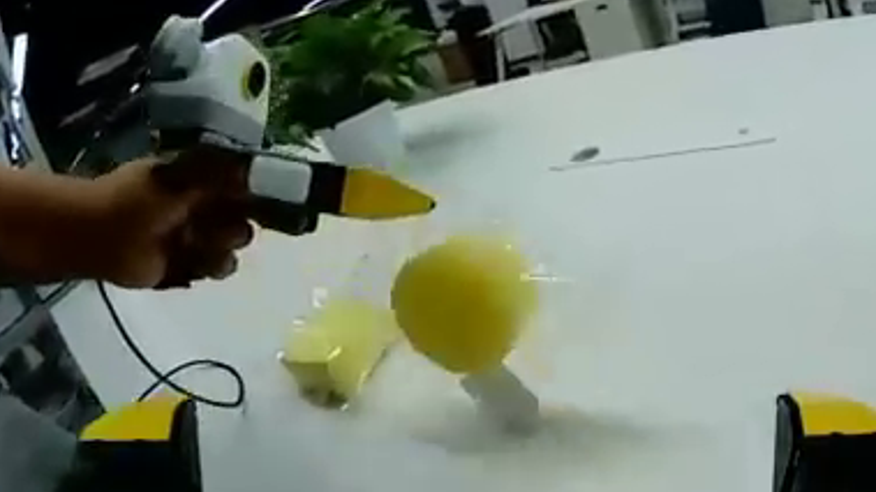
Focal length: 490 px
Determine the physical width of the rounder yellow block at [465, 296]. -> 7.3cm.
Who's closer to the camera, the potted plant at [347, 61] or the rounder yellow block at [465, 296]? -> The rounder yellow block.
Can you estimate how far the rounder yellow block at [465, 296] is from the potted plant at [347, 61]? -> 68.2cm.
